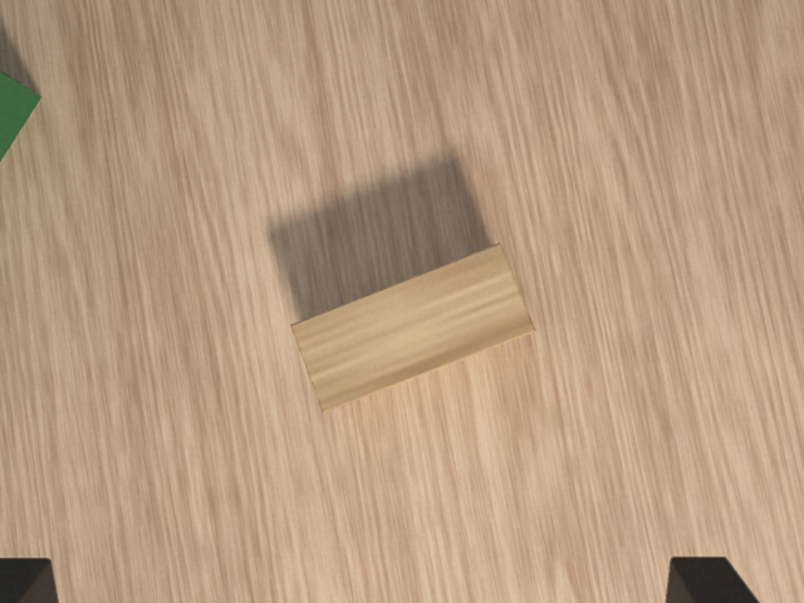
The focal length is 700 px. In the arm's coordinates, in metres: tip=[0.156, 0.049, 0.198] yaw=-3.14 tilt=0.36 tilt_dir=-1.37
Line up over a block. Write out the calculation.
Block: pixel (412, 328)
Where the gripper would land: (419, 451)
Gap right in the image: about 0.000 m
Gap up in the image: about 0.038 m
Image right, in the arm's axes = (cos(yaw), sin(yaw)) = (cos(-3.14), sin(-3.14)) = (-1.000, -0.002)
Image up, in the arm's axes = (-sin(yaw), cos(yaw)) = (0.002, -1.000)
Move = gap right * image right + gap up * image up = 0.000 * (-1.000, -0.002) + 0.038 * (0.002, -1.000) = (0.000, -0.038) m
New position = tip + move = (0.156, 0.049) + (0.000, -0.038) = (0.156, 0.011) m
Distance to move = sqrt(0.000^2 + (-0.038)^2) = 0.038 m
Lined up already (within 0.02 m)? 0.038 >= 0.02, so no
